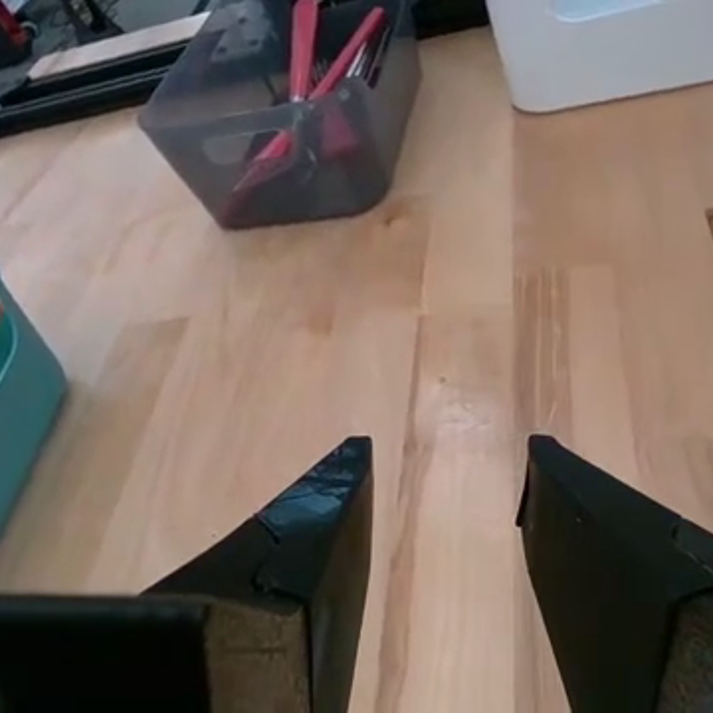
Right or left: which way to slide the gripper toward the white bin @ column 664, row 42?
Right
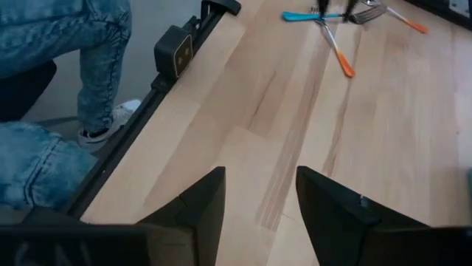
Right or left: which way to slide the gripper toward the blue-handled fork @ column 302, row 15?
Right
